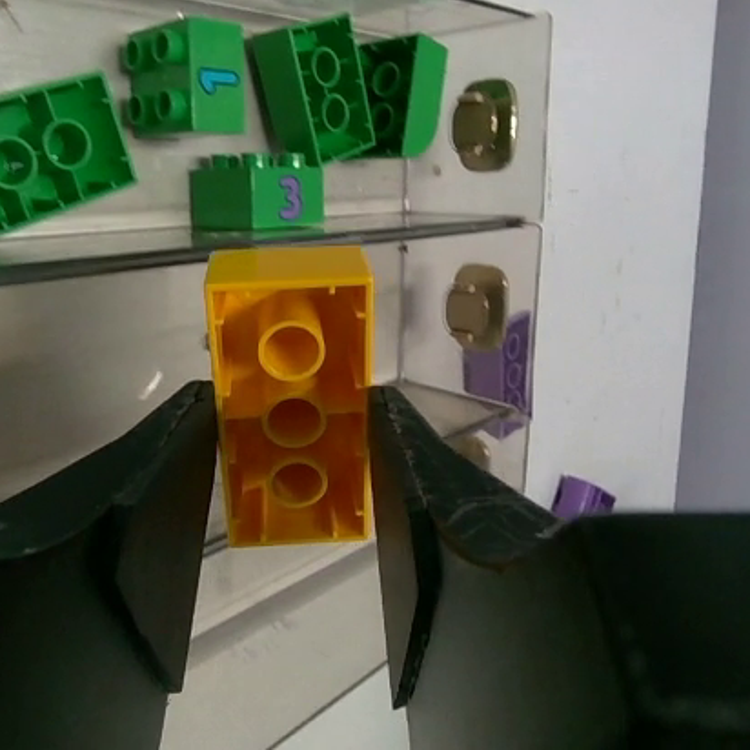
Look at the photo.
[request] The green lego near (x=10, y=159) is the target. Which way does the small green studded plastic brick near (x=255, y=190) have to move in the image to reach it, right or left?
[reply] Left.
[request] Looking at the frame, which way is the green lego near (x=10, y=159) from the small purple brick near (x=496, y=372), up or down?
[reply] Up.
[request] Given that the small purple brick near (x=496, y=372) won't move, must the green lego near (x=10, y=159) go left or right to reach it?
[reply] Right.
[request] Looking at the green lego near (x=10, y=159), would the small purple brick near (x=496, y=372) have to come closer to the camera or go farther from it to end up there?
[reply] Closer.
